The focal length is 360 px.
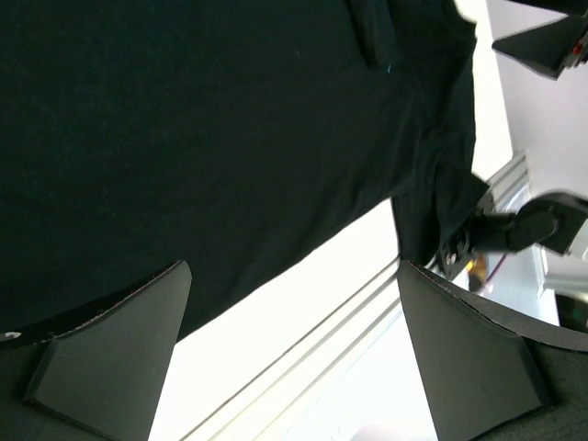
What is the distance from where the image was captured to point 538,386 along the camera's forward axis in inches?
2.51

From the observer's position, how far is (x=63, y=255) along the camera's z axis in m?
0.21

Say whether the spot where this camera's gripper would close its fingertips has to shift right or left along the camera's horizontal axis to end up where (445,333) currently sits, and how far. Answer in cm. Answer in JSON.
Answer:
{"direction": "right", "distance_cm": 4.5}

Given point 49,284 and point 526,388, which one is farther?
point 49,284

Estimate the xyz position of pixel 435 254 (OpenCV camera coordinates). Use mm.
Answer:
(183, 36, 472)

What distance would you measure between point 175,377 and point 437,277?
21.5 cm

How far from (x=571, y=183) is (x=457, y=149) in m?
0.35

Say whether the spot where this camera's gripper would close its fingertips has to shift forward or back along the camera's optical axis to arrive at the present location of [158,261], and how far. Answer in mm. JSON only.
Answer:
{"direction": "forward", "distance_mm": 100}

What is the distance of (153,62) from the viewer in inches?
9.67

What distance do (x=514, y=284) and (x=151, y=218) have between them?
687 mm

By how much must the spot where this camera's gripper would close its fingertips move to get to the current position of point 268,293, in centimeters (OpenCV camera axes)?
(-2.2, 4.1, 16.5)

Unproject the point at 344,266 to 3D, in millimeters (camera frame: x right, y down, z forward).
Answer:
(52, 42, 378)

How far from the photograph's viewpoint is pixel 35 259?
0.669ft

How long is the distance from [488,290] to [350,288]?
0.34 metres

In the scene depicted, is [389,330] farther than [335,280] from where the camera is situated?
Yes

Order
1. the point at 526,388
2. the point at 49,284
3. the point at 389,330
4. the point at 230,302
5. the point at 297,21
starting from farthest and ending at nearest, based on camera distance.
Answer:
the point at 389,330
the point at 297,21
the point at 230,302
the point at 49,284
the point at 526,388

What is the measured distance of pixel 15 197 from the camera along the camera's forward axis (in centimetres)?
19.7

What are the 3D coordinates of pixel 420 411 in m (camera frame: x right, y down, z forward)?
(0.163, 0.240, 0.465)

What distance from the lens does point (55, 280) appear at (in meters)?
0.21

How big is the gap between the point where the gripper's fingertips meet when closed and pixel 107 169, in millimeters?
151

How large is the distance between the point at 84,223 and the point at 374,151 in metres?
0.29

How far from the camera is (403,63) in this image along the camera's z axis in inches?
17.33

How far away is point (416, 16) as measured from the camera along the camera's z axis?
1.478ft

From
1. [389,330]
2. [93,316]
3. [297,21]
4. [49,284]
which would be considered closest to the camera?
[93,316]

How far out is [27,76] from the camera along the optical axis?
0.20 metres

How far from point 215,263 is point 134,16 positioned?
0.18 m

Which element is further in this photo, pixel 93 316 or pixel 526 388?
pixel 93 316
